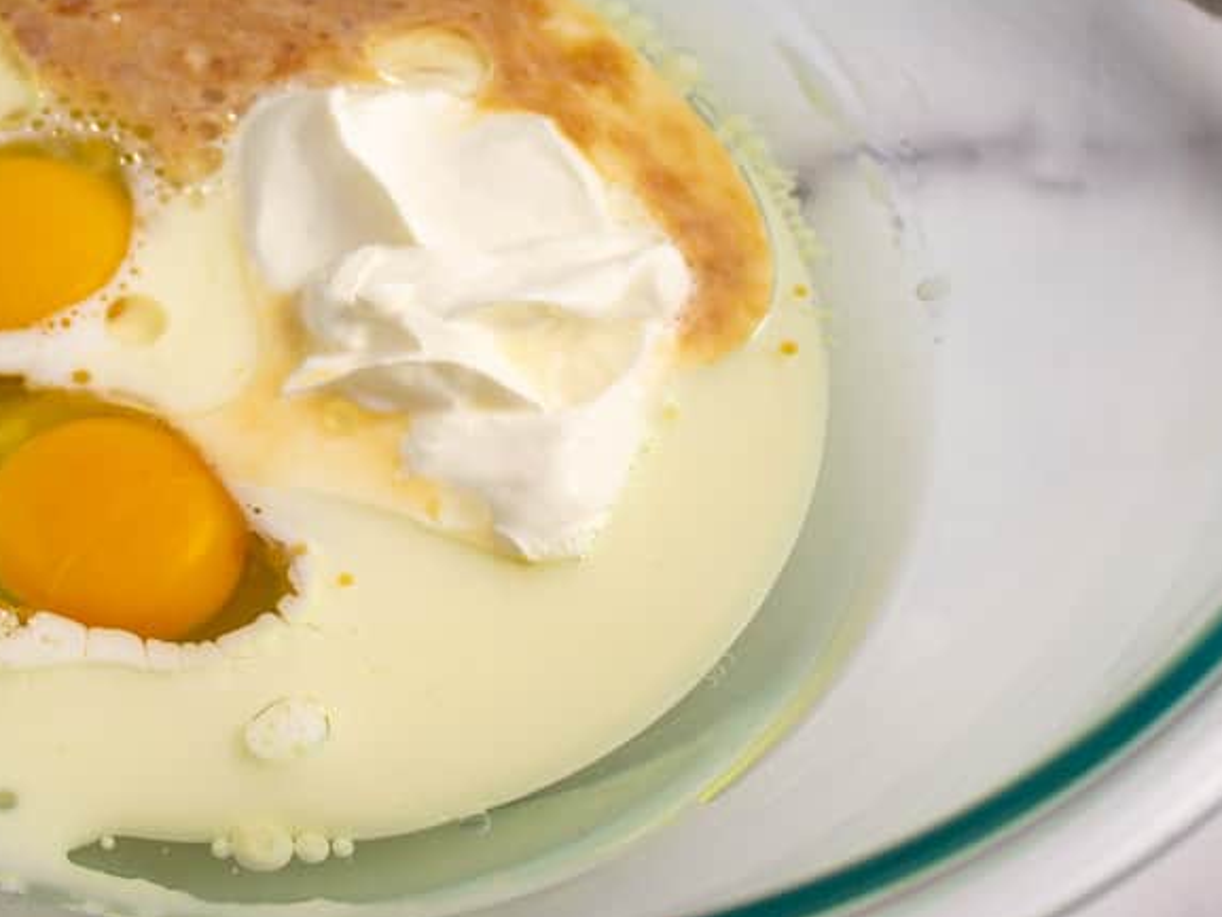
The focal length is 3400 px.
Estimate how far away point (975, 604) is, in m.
0.444
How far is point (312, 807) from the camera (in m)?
0.446
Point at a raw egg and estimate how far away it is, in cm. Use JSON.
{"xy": [113, 528], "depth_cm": 46.4}
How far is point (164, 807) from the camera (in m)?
0.444
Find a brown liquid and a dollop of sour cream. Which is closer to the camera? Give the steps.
Brown liquid: pixel (312, 9), depth ≈ 52.9 cm
Dollop of sour cream: pixel (466, 291), depth ≈ 47.6 cm
Comparison: 47.6 < 52.9
Closer: dollop of sour cream
